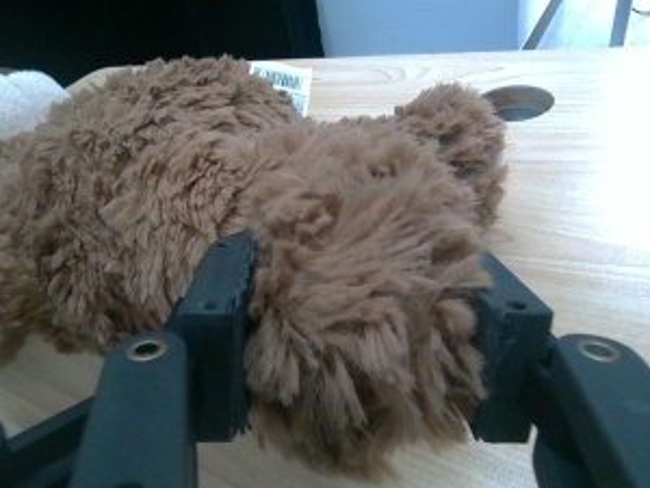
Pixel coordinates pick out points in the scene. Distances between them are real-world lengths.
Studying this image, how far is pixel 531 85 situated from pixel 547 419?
0.314 m

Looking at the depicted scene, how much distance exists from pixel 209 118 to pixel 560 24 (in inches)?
80.78

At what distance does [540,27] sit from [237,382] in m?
1.990

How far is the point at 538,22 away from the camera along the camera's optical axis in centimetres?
169.9

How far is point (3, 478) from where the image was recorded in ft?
0.172

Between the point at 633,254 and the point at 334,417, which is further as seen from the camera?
the point at 633,254

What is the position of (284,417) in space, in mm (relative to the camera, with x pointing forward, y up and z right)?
(80, -30, -7)

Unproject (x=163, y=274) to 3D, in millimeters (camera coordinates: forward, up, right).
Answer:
(117, -8, -41)

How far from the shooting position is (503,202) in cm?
24.9

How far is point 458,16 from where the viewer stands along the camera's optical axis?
159.0 cm

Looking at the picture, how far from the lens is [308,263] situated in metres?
0.086

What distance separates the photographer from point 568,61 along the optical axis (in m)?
0.344

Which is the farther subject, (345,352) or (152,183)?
(152,183)

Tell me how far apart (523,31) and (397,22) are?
1.369ft

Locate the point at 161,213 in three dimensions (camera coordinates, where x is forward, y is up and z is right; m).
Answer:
(0.121, 0.008, -0.043)

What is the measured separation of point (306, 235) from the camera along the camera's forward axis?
0.089m

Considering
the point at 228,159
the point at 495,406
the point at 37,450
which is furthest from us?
the point at 228,159

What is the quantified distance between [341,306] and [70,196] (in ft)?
0.356

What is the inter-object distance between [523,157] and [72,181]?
0.765 ft

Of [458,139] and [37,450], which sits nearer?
[37,450]

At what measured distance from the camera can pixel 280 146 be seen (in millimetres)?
117

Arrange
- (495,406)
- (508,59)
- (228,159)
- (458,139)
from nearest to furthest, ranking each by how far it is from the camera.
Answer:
1. (495,406)
2. (228,159)
3. (458,139)
4. (508,59)

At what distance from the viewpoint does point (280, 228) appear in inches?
3.59
